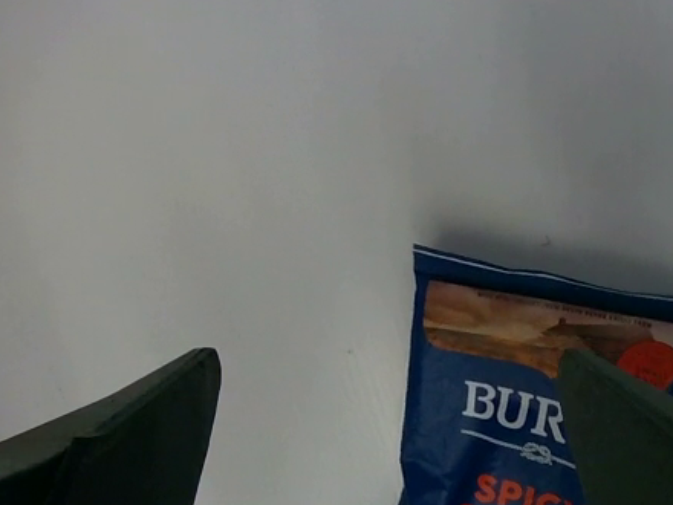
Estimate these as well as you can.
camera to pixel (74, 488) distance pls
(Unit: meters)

Close to 0.085 meters.

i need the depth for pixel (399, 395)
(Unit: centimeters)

31.1 centimeters or so.

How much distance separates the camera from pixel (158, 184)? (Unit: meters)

Roughly 0.371 meters.

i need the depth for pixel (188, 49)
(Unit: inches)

Maybe 14.1 inches.

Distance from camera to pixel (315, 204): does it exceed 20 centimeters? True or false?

true

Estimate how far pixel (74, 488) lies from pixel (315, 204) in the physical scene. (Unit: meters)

0.250 meters

